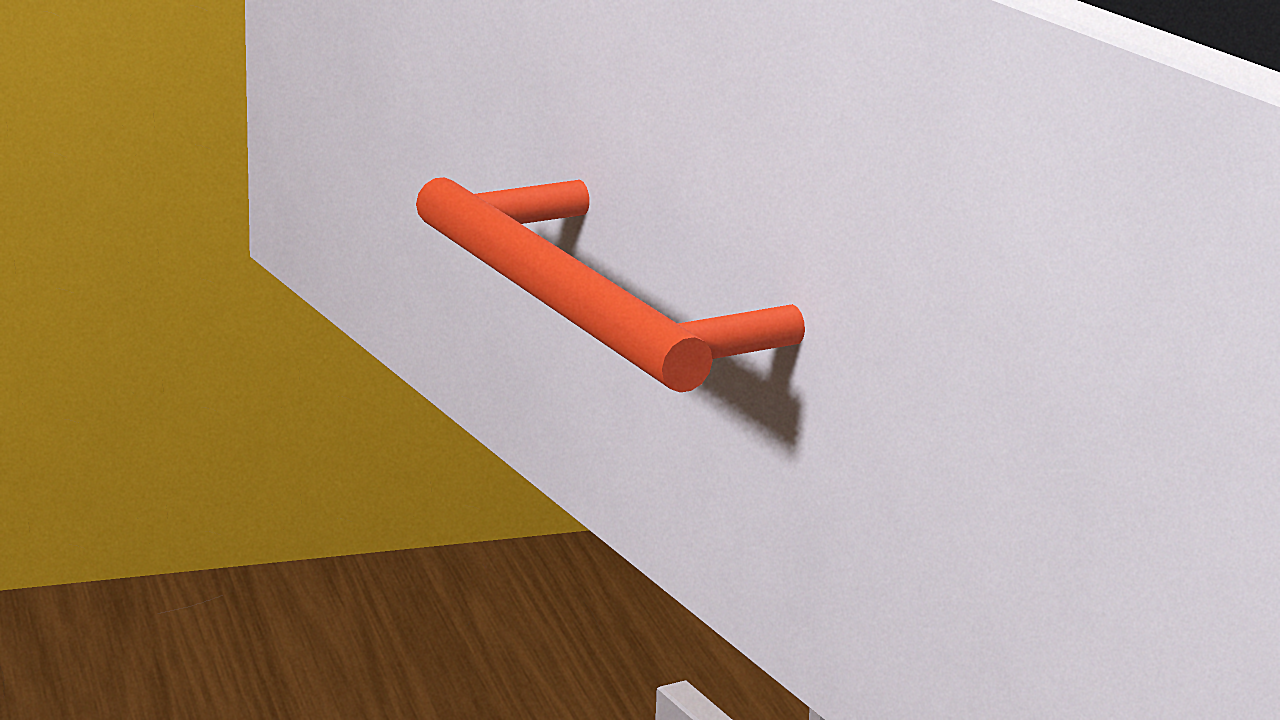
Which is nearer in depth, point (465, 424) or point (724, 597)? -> point (724, 597)
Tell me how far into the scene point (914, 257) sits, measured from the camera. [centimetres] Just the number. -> 47.1
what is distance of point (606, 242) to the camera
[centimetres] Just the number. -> 57.3
